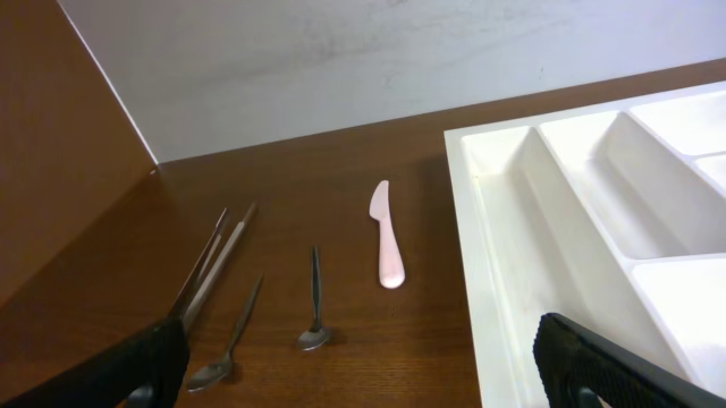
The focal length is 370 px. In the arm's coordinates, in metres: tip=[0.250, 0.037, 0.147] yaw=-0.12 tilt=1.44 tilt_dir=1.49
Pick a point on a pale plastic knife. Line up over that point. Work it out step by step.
Pale plastic knife: at (391, 273)
Going straight down, the gripper lands: below the picture
Gap right in the picture: about -0.012 m
Gap up in the picture: about 0.170 m
Picture right, in the arm's axes = (cos(yaw), sin(yaw)) = (cos(-0.12), sin(-0.12)) = (0.993, -0.120)
Picture up, in the arm's axes = (-sin(yaw), cos(yaw)) = (0.120, 0.993)
Move = gap right * picture right + gap up * picture up = -0.012 * (0.993, -0.120) + 0.170 * (0.120, 0.993) = (0.008, 0.170) m
New position = tip + move = (0.250, 0.037) + (0.008, 0.170) = (0.258, 0.207) m
Length of the move = sqrt(0.008^2 + 0.170^2) = 0.170 m
Already lined up (within 0.02 m)? 0.170 >= 0.02, so no
